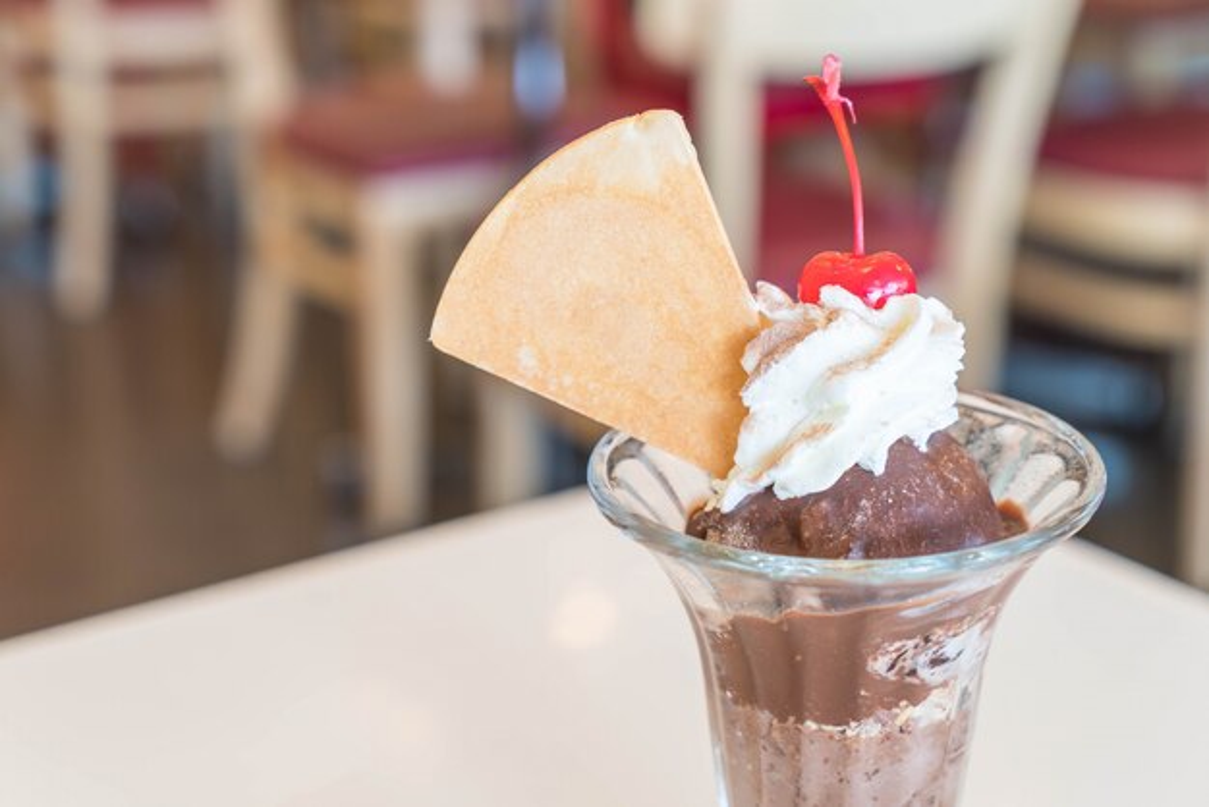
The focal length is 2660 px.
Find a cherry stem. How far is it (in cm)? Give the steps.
Position in the image: (841, 124)
Endpoints: (827, 56), (864, 253)
Span in pixels = sqrt((864 - 827)^2 + (253 - 56)^2) = 200 px
True span: about 3.6 cm
Distance from the camera = focal length * true span / span in pixels = 2660 * 3.6 / 200 = 47.9 cm
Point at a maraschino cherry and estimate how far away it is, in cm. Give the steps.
Position in the image: (856, 261)
Endpoints: (827, 56), (866, 304)
Span in pixels = sqrt((866 - 827)^2 + (304 - 56)^2) = 251 px
True span: about 4.6 cm
Distance from the camera = focal length * true span / span in pixels = 2660 * 4.6 / 251 = 48.7 cm
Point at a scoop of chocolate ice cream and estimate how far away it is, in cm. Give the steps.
Position in the image: (873, 510)
Endpoints: (692, 533), (1016, 510)
Span in pixels = sqrt((1016 - 692)^2 + (533 - 510)^2) = 325 px
True span: about 5.9 cm
Distance from the camera = focal length * true span / span in pixels = 2660 * 5.9 / 325 = 48.3 cm
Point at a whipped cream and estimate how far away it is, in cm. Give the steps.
Position in the image: (841, 389)
Endpoints: (719, 489), (951, 315)
Span in pixels = sqrt((951 - 719)^2 + (489 - 315)^2) = 290 px
True span: about 5.2 cm
Distance from the camera = focal length * true span / span in pixels = 2660 * 5.2 / 290 = 47.7 cm
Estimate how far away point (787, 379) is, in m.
0.47
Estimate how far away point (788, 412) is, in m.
0.47
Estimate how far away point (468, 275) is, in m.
0.47
